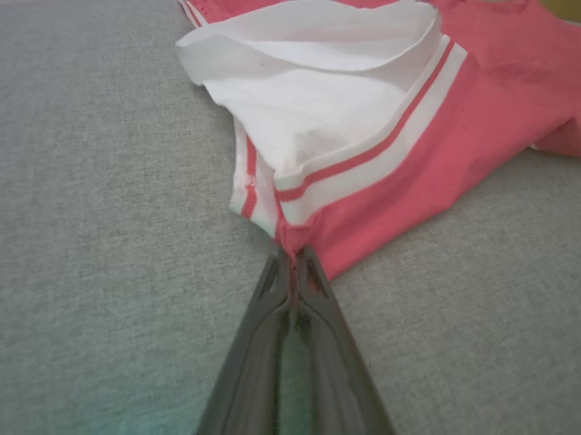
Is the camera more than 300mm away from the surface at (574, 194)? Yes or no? No.
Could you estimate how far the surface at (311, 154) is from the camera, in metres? 0.11
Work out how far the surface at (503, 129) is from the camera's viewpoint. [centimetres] 14
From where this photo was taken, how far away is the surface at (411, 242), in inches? 5
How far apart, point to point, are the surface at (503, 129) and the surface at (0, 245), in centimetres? 21
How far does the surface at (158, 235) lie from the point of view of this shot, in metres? 0.10
